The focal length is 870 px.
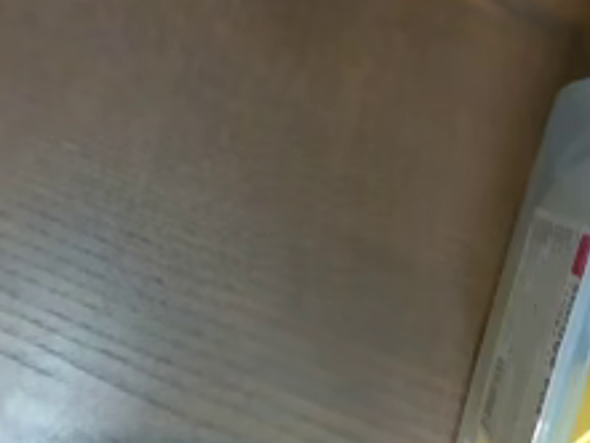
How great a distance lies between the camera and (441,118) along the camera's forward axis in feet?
1.05

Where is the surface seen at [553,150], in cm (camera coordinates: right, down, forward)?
(9.4, -2.5, 32.0)

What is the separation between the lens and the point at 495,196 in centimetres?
32.7

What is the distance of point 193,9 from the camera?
304mm

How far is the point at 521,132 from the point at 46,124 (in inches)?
6.74

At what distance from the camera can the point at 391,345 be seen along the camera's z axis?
12.98 inches

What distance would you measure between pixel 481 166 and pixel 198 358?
0.13 metres

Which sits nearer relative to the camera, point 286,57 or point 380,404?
point 286,57

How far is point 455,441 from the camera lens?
33.9 cm

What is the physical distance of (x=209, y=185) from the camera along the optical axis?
1.027 ft

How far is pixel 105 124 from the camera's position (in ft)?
1.00

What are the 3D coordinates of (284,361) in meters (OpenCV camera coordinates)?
(-0.004, 0.053, 0.325)

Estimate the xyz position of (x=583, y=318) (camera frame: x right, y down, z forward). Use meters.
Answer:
(0.080, 0.028, 0.244)

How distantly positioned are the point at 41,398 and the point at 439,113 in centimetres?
18.0

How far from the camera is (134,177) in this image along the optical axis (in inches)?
12.19

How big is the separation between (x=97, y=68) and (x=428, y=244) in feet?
0.44

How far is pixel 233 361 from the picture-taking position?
1.060 feet

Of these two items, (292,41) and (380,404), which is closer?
(292,41)

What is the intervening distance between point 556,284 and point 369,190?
7.3 centimetres

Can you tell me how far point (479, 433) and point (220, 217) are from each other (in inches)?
5.11
